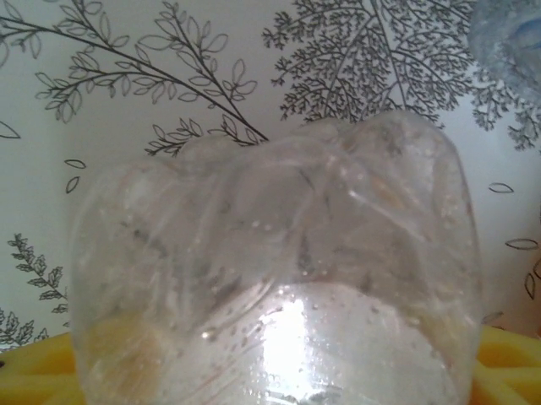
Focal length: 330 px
Depth reading at point [273, 152]? Answer in m.

roughly 0.08 meters

Find the distance between point [59, 366] and the camera. Answer in m.

roughly 0.07 meters

How far is it from point [117, 118] over to point [35, 66]? Answer in m.

roughly 0.02 meters

What's the distance from my viewpoint to point [61, 107]? Answer in m.

roughly 0.08 meters

I'm checking: point [460, 148] further than 0.21 meters from the camera? True or false?

false

I need the actual distance from point [103, 24] to point [460, 148], not the on-screen one. Answer in m.

roughly 0.09 meters

